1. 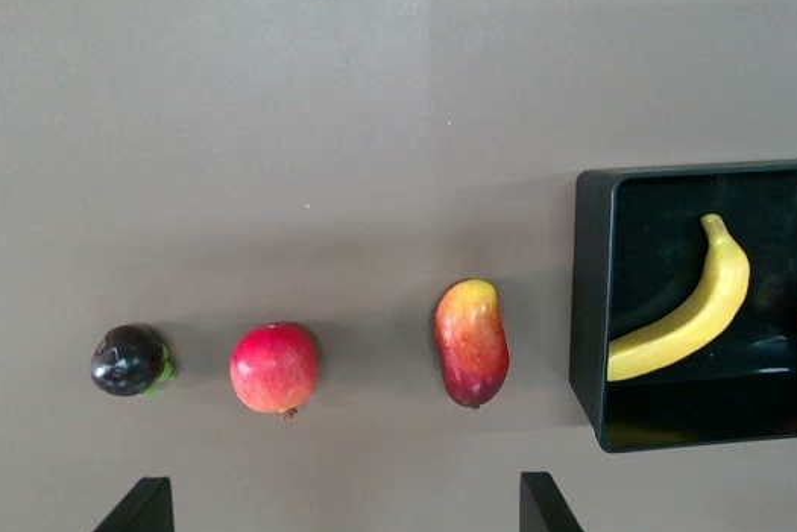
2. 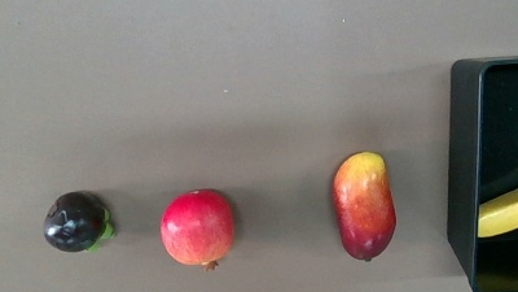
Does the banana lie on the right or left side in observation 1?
Right
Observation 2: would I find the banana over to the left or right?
Right
